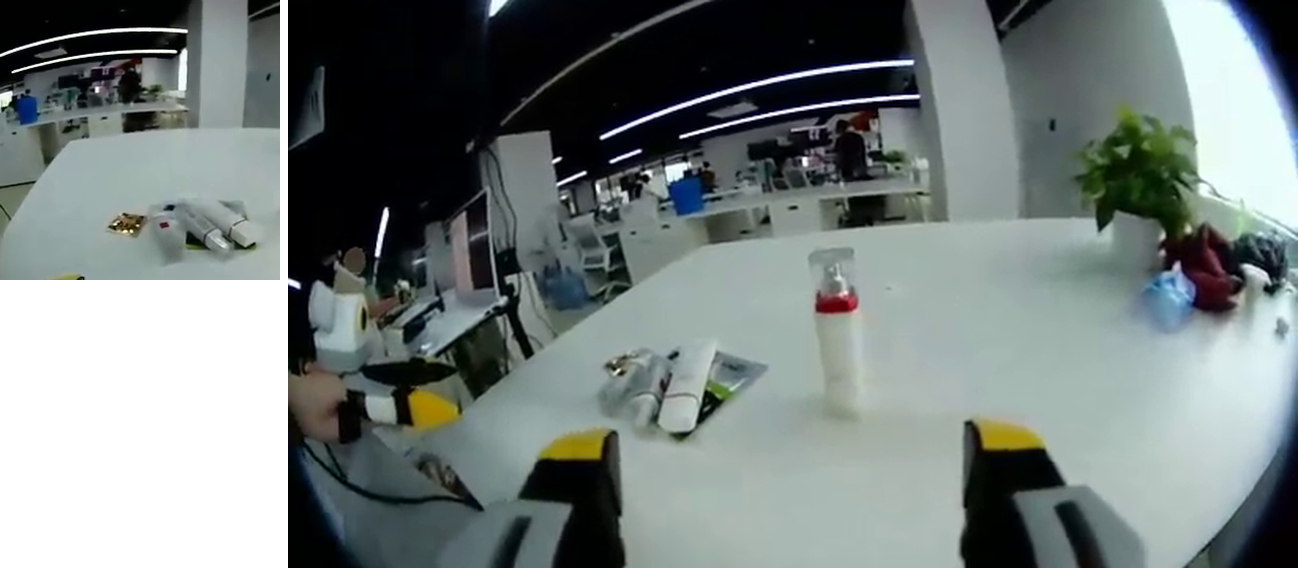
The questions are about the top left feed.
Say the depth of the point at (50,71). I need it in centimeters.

About 557.3 cm from the camera.

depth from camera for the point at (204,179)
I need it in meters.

Depth: 0.544 m.

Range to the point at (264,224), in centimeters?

Close to 32.9 cm.

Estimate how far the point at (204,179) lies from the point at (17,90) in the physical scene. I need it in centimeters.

I'd say 655.7 cm.

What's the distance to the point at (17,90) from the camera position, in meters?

That's 5.558 m.

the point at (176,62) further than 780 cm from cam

no

